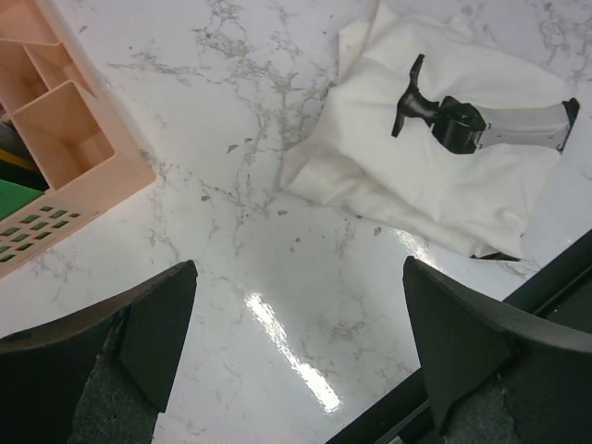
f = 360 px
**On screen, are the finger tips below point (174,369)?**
No.

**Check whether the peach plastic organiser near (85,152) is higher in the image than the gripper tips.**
Yes.

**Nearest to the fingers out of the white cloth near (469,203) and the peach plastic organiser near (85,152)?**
That would be the white cloth.

